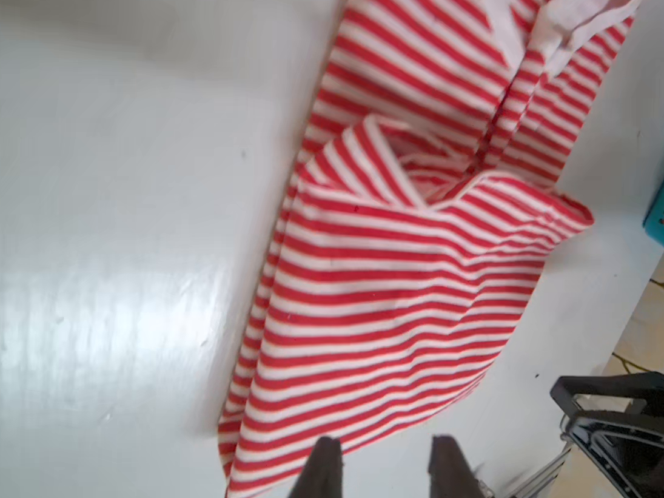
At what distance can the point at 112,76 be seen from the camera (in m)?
0.123

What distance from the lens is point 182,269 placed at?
161mm

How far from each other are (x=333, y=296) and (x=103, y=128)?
0.099m

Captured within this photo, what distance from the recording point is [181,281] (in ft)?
0.534

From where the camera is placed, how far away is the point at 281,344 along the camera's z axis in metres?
0.175

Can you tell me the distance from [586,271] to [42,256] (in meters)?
0.449

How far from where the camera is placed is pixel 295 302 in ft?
0.560

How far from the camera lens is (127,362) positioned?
0.166 metres

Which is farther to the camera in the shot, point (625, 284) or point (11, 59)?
point (625, 284)

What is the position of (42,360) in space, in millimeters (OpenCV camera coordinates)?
(-93, 33, 150)

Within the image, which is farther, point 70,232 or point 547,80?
point 547,80

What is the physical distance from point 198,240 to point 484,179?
11.9cm

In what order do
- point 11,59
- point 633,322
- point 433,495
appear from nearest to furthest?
point 433,495
point 11,59
point 633,322

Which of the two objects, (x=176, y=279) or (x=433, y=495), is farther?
(x=176, y=279)

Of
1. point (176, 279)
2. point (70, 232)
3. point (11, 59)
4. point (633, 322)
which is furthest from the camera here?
point (633, 322)

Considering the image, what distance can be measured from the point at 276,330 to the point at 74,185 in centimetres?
8.3

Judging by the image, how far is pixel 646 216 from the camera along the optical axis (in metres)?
0.445

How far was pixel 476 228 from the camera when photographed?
19.5 centimetres

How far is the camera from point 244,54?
0.450ft

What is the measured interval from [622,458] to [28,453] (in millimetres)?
305

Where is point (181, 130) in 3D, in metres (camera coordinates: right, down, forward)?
(-0.048, -0.037, 0.138)

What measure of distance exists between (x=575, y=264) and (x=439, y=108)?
294 millimetres

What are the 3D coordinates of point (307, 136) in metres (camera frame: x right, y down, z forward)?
(-0.008, -0.041, 0.155)
